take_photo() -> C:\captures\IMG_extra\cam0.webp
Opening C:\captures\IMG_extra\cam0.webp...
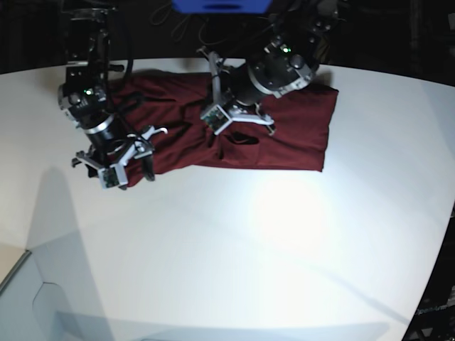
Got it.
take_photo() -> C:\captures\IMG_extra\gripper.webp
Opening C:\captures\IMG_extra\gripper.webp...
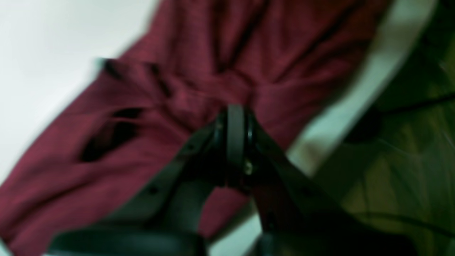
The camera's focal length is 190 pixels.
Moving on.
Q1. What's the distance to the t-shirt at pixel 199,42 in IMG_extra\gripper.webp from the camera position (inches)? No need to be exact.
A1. Roughly 7 inches.

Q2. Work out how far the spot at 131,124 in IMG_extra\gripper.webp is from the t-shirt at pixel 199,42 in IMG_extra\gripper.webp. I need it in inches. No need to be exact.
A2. They're about 4 inches apart.

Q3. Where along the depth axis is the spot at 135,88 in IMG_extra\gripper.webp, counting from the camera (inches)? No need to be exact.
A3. Estimated at 7 inches.

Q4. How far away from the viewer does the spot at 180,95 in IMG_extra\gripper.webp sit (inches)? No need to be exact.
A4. That's 6 inches.

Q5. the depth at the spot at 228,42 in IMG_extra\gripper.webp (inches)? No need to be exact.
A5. Estimated at 7 inches.

